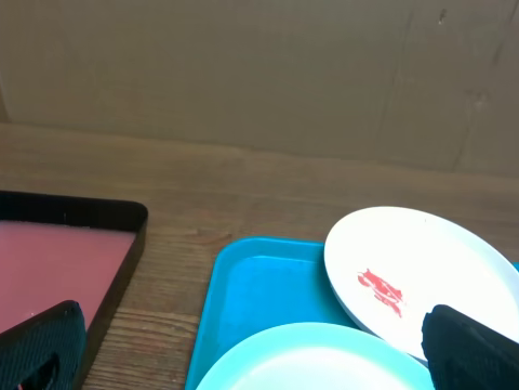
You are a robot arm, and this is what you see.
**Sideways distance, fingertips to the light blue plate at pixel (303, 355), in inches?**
right by 1.5

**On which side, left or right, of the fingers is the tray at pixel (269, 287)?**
right

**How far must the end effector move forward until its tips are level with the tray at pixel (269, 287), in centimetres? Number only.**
18.8

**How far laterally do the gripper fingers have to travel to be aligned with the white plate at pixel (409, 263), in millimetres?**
right by 160

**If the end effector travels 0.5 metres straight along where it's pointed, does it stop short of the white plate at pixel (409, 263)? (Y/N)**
N

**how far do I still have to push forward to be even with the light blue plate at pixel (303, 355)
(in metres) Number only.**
0.115

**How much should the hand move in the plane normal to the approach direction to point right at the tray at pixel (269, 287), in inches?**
right by 0.5 and down by 5.9

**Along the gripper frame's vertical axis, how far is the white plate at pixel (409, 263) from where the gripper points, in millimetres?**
down by 151

